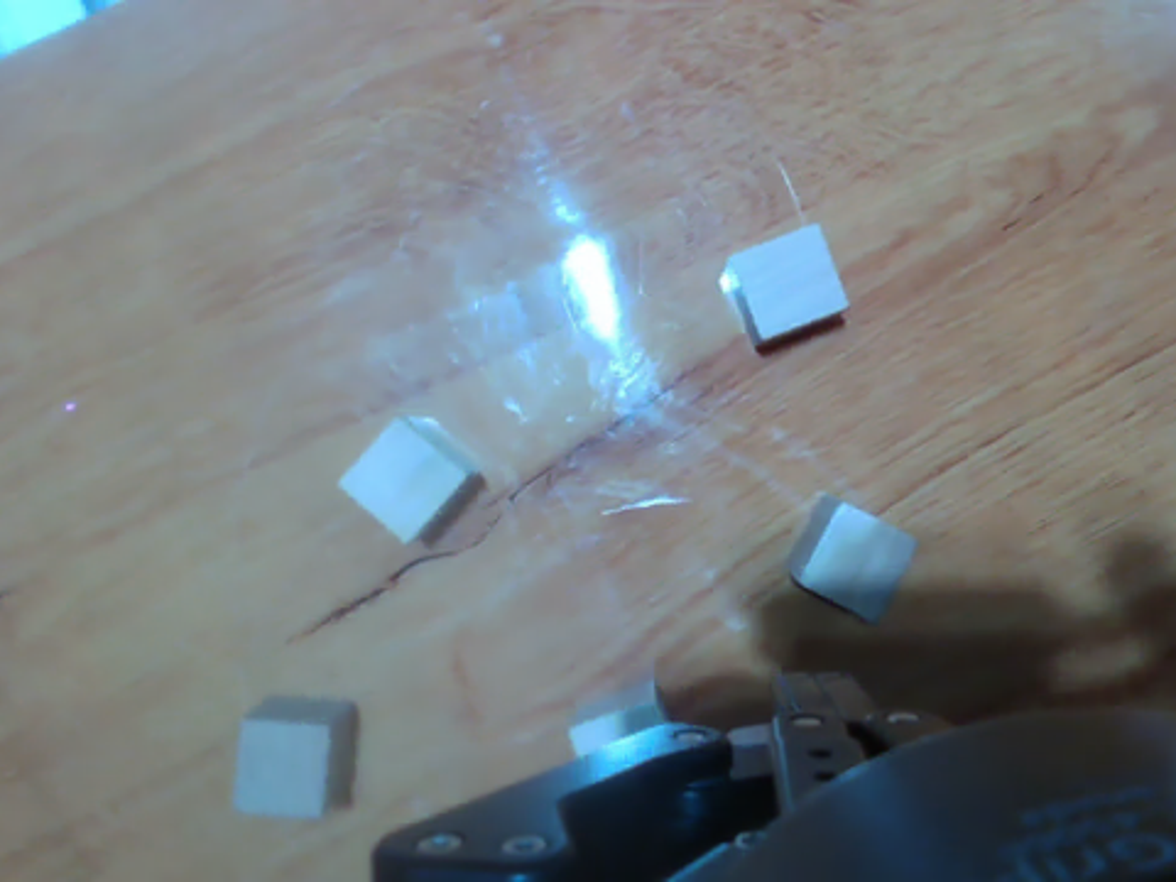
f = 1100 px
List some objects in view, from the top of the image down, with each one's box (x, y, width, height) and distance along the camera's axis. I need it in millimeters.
white wooden cube: [723, 225, 125, 123], 351 mm
white wooden cube: [341, 417, 142, 127], 354 mm
white wooden cube: [789, 495, 127, 127], 354 mm
white wooden cube: [568, 681, 101, 76], 361 mm
white wooden cube: [233, 696, 125, 122], 354 mm

